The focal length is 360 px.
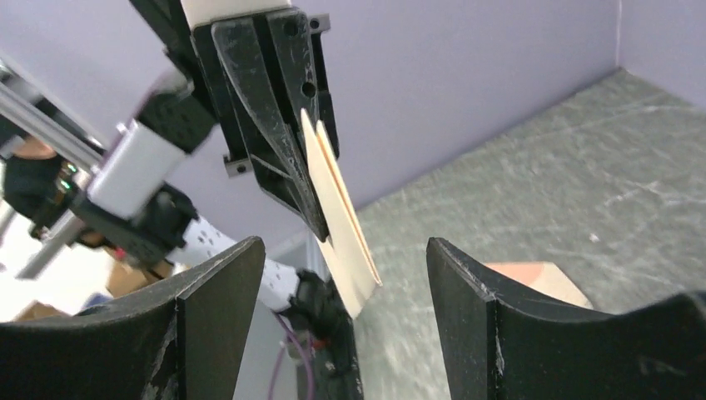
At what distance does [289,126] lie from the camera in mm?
196

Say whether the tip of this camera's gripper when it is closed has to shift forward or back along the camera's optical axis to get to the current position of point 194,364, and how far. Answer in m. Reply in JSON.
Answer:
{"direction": "back", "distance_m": 0.063}

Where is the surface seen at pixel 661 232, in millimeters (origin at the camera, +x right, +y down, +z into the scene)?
(435, 49, 515)

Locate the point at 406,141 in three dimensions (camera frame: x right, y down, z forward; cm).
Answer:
(10.6, -12.8, 81.3)

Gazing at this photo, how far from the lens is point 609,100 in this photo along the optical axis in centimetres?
71.3

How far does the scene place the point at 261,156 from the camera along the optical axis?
8.79 inches

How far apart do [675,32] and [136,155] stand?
82.5 cm

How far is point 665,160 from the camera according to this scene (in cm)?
57.9

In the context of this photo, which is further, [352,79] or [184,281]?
[352,79]

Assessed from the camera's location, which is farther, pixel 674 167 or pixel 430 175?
pixel 430 175

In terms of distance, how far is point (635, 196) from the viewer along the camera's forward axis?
566 mm

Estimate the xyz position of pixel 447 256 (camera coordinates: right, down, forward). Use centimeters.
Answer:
(2.8, 1.8, 11.5)

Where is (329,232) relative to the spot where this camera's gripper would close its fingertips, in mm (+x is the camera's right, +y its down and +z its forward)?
(-10, -1, 41)

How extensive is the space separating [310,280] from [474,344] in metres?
0.56

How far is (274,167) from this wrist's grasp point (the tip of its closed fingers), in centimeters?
8.6

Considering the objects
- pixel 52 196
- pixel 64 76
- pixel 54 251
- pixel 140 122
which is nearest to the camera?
pixel 140 122

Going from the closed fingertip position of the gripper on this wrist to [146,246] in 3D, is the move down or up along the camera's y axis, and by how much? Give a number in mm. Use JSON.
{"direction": "down", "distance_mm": 44}

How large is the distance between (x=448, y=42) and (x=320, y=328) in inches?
23.16

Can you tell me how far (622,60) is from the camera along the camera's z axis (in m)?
0.75

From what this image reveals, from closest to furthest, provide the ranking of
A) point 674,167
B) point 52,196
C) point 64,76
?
1. point 674,167
2. point 64,76
3. point 52,196

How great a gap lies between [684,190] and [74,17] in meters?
1.02

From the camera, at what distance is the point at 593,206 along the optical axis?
1.939 feet

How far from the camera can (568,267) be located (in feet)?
1.80

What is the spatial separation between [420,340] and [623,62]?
0.71 m

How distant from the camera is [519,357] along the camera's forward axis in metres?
0.07

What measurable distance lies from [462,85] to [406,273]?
402 mm

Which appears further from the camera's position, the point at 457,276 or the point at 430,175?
the point at 430,175
